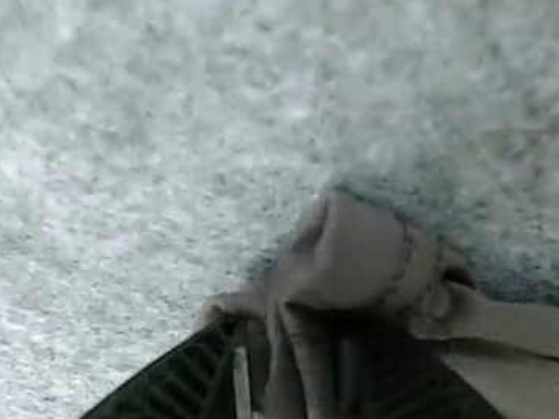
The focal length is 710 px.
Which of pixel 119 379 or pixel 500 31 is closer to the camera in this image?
pixel 500 31

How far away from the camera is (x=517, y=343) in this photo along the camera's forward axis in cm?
11.7

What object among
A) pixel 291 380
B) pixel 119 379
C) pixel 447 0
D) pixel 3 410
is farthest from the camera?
pixel 3 410

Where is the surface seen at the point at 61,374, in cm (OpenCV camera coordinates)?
(-5.9, 4.5, 19.5)

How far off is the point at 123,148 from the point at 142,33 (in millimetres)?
24

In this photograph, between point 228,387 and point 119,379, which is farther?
point 119,379

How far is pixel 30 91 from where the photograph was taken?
0.361ft

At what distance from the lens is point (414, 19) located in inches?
3.33

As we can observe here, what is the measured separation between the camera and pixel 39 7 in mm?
97

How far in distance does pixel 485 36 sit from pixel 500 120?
1.3 cm

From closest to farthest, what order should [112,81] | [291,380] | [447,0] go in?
[447,0], [112,81], [291,380]

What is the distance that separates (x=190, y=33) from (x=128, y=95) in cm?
1.7

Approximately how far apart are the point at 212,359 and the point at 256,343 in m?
0.011

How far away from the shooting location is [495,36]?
84mm

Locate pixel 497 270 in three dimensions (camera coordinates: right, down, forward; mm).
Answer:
(35, 10, 114)

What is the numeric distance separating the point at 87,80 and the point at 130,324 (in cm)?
7.4

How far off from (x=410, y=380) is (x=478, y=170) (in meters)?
0.032

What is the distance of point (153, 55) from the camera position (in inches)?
3.89

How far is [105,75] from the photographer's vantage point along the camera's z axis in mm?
104

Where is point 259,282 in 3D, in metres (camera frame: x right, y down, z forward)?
(-0.004, 0.014, 0.133)

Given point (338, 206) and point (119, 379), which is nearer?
point (338, 206)

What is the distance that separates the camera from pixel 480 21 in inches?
3.26

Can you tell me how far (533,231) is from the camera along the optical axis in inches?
4.22
